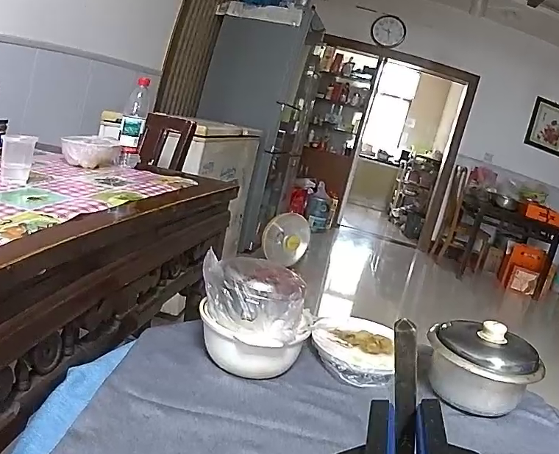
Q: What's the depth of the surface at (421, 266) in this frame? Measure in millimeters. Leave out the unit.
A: 4009
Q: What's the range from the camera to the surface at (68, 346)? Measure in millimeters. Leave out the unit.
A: 575
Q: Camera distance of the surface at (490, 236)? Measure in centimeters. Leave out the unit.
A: 432.9
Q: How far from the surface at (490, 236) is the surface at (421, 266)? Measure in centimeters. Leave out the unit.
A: 97.4
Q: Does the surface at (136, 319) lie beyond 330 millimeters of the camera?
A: yes
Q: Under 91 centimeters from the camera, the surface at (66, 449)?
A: yes
